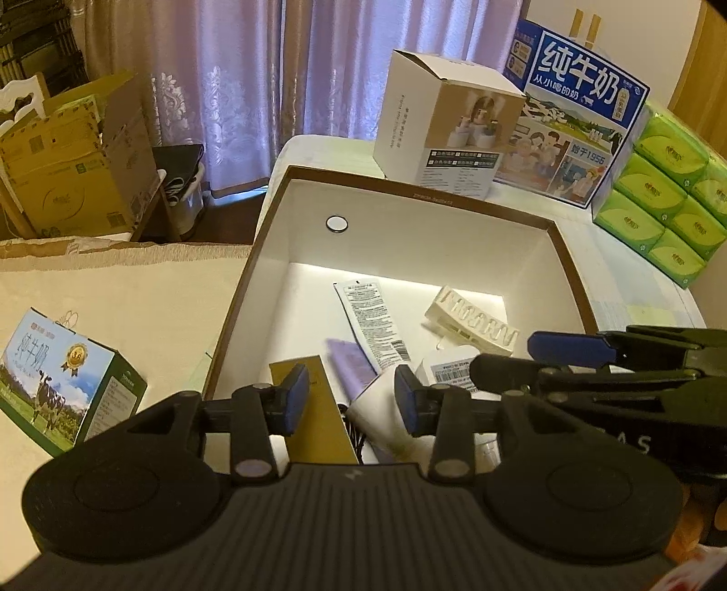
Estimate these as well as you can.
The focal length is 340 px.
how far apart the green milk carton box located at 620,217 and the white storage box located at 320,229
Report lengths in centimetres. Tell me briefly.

Estimated: 52.8 centimeters.

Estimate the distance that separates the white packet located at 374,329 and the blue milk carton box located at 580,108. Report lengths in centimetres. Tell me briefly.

It's about 46.1 centimeters.

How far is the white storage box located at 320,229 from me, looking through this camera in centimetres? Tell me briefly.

About 31.0 centimeters from the camera.

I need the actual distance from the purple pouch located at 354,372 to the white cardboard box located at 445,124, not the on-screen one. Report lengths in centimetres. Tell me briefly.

That's roughly 28.4 centimeters.

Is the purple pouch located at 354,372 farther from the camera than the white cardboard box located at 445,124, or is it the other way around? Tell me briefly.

The white cardboard box sits farther back.

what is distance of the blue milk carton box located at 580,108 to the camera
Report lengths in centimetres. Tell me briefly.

The blue milk carton box located at 580,108 sits about 38.0 centimeters away.

